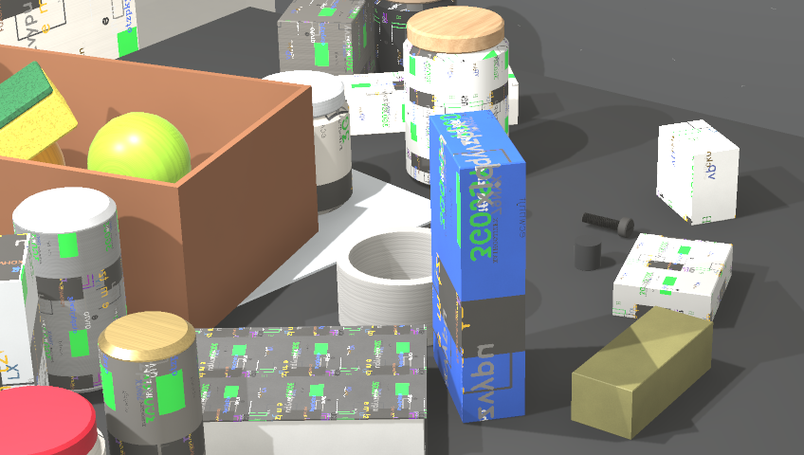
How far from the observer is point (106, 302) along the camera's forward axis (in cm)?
117.8

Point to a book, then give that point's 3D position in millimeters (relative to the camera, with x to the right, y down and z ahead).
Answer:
[314, 390], at (-54, 101, 1132)

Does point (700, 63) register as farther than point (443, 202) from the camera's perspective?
Yes

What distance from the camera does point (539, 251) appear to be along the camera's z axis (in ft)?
4.518

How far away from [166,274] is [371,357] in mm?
162

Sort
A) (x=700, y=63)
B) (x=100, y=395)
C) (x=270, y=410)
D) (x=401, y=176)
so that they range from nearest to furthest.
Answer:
(x=270, y=410) < (x=100, y=395) < (x=401, y=176) < (x=700, y=63)

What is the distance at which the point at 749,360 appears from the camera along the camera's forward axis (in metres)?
1.219

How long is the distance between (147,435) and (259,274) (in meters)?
0.348

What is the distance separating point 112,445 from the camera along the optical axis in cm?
100.9

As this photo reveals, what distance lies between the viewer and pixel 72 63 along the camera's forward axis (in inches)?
56.61

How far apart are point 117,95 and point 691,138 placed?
448mm

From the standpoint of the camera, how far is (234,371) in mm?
1156

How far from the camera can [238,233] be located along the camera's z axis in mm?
1289

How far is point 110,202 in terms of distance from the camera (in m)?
1.176

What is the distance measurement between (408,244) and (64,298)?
0.263m

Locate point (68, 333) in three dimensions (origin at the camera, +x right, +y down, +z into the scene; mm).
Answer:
(-214, 68, 1174)

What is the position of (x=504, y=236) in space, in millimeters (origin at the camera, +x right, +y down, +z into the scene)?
(62, 5, 1105)

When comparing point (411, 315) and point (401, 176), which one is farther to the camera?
point (401, 176)
